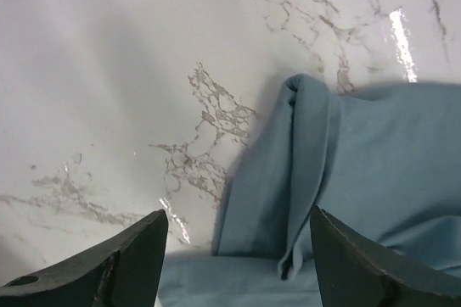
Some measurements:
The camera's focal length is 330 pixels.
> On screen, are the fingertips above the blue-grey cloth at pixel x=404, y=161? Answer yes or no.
No.
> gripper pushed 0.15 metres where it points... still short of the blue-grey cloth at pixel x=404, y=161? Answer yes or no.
no
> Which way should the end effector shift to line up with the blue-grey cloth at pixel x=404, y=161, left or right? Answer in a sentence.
Compared with the jaws, the blue-grey cloth at pixel x=404, y=161 is off to the right.
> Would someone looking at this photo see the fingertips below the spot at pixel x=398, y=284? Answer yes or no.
No.
